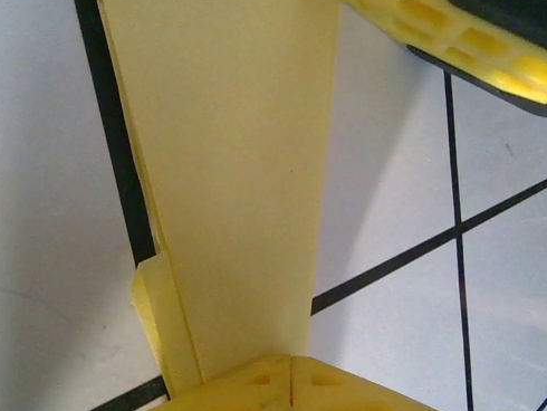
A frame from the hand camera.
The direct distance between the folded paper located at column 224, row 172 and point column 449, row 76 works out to 8.3 cm.
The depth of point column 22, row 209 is 6.3 cm.
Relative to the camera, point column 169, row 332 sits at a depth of 7.7 cm.
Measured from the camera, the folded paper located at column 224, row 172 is 8.4 cm away.
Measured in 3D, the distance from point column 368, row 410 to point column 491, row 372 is 11.5 cm.
